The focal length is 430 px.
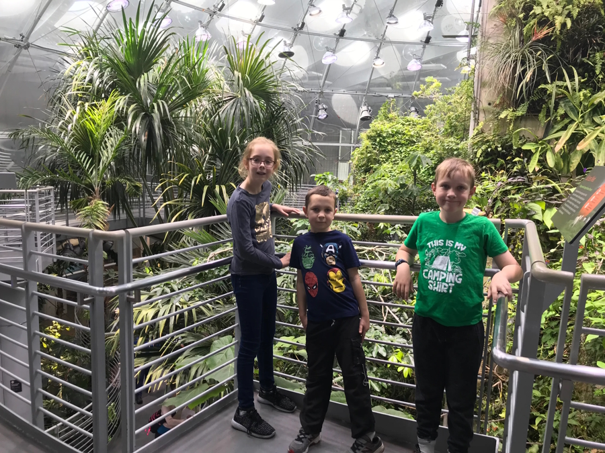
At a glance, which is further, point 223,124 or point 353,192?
point 353,192

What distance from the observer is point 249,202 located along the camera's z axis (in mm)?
2076

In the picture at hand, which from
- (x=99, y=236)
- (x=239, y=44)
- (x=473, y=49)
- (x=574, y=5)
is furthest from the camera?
(x=473, y=49)

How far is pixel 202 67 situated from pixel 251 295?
15.2 ft

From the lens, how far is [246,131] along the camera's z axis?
530 centimetres

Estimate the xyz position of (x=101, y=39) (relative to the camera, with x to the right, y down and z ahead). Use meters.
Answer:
(-2.77, -2.58, 5.94)

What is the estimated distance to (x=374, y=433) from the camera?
6.61ft

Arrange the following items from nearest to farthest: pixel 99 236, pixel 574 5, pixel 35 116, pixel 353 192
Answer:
pixel 99 236 < pixel 574 5 < pixel 353 192 < pixel 35 116

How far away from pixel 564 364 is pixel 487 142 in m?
4.63

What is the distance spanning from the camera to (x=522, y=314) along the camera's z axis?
142cm

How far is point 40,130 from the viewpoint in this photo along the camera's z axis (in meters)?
5.97

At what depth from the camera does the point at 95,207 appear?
17.7 feet

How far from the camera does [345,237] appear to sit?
2035mm

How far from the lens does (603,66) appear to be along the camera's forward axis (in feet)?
15.5

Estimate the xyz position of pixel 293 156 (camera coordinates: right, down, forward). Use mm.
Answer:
(-127, -980, 6059)

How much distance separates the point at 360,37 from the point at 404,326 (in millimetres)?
15860

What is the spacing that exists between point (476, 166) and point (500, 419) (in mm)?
3105

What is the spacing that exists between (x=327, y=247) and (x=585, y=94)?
418cm

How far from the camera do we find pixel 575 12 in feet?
15.1

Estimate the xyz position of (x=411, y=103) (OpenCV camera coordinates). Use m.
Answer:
(4.55, -5.15, 18.11)

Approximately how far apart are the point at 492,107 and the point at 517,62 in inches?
22.2

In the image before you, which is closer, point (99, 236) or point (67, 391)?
point (99, 236)

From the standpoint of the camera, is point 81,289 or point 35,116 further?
point 35,116
